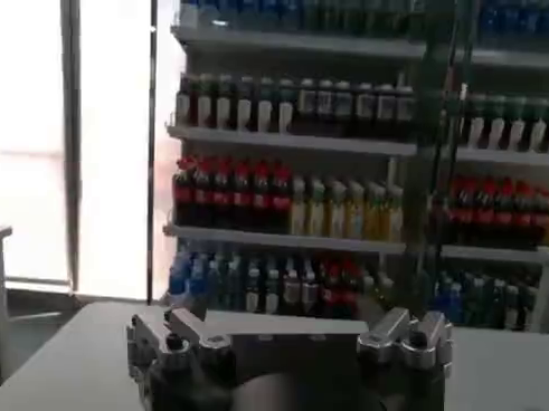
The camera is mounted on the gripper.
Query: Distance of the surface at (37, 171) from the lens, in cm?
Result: 198 centimeters from the camera.
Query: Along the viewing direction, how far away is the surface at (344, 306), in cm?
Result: About 141 centimeters.
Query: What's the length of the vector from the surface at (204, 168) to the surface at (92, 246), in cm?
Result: Close to 106 centimeters.
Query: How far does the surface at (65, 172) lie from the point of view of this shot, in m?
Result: About 1.92 meters from the camera.
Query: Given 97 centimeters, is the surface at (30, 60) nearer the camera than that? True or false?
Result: false
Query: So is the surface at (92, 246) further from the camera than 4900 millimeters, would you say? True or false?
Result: false
